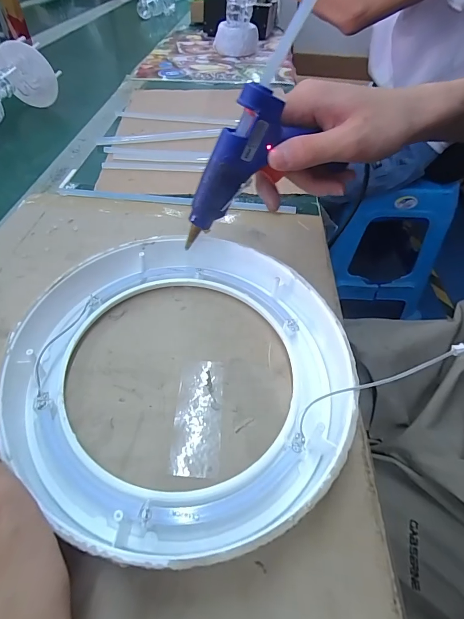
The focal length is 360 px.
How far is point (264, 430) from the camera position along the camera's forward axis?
238 mm

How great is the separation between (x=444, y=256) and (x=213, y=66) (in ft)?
3.753

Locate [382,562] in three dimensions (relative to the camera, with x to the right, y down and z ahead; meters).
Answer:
(0.073, 0.124, 0.205)

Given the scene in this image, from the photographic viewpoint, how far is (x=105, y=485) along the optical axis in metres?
0.200

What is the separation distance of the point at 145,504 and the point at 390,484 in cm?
25.4

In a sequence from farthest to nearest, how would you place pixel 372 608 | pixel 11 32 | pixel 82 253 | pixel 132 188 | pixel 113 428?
pixel 11 32, pixel 132 188, pixel 82 253, pixel 113 428, pixel 372 608

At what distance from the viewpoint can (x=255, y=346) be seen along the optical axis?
278 mm

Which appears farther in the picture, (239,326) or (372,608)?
(239,326)

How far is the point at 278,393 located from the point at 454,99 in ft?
0.796

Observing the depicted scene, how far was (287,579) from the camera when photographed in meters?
0.196

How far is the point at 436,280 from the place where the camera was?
1.459 m

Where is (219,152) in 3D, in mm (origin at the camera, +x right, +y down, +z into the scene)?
(-9, -111, 238)

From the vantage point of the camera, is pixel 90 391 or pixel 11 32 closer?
pixel 90 391

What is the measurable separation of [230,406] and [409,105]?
0.241m

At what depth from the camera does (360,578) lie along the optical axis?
7.91 inches

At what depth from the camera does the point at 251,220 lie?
0.372 metres

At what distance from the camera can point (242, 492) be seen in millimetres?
206

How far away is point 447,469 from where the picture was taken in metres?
0.329

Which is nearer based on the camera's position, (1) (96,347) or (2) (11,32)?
(1) (96,347)

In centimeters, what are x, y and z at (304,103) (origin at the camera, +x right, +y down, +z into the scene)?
(5.1, -14.6, 24.1)

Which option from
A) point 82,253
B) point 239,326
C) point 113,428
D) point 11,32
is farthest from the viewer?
point 11,32

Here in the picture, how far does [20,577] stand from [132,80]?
77.9 centimetres

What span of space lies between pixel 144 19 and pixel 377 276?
1344mm
